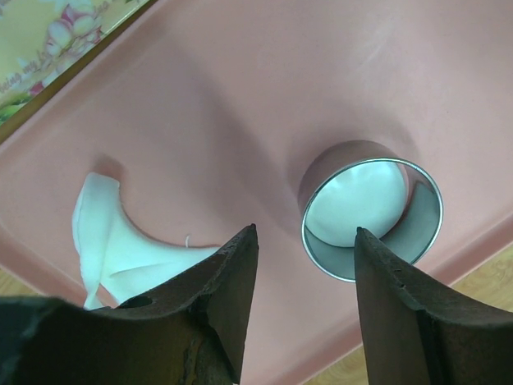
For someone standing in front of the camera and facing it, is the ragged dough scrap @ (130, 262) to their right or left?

right

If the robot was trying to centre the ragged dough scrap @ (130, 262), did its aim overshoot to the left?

no

